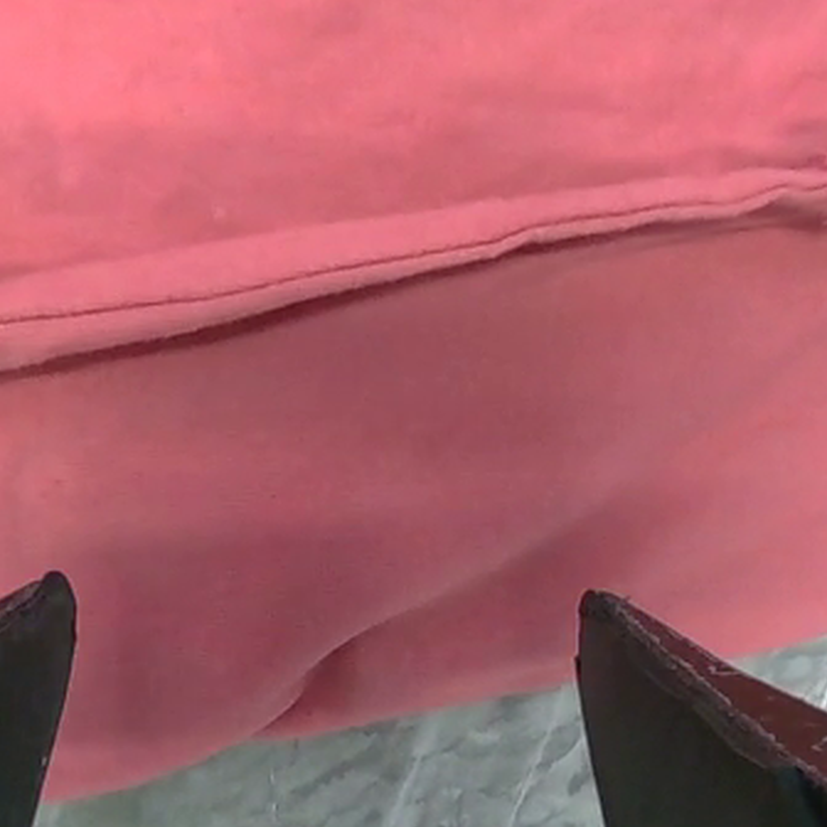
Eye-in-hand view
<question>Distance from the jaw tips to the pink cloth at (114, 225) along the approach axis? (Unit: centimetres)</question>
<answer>~6.9 cm</answer>
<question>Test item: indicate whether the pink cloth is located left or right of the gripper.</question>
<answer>left</answer>
